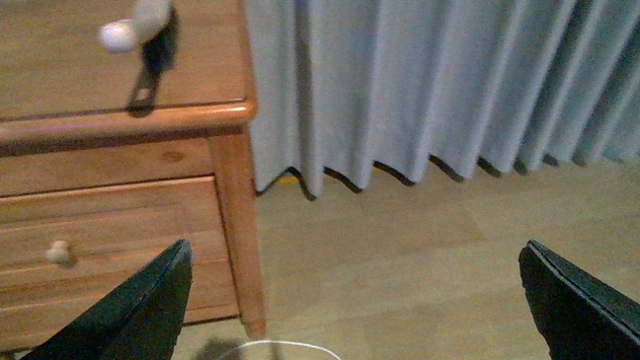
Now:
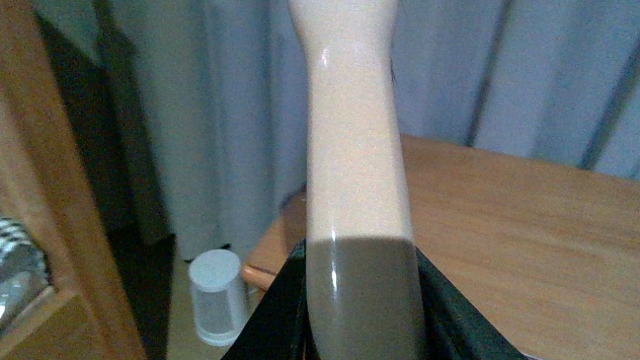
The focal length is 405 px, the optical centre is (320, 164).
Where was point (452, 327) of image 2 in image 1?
on the gripper
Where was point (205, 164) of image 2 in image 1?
hidden
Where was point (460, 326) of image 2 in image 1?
on the gripper
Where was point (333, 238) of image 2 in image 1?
out of view
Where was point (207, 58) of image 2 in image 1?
out of view
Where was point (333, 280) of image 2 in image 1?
moved
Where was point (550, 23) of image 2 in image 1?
out of view
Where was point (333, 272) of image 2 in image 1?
moved
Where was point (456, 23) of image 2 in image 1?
out of view
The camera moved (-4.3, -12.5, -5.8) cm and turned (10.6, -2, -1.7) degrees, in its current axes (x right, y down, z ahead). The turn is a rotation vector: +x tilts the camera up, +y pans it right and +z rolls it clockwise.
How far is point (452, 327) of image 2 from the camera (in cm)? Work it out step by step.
Same point in image 1: it moves with the camera, so can't triangulate
Depth ≈ 7.0 cm
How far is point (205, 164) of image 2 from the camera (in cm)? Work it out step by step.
Same point in image 1: hidden, so can't triangulate
Depth ≈ 87.8 cm
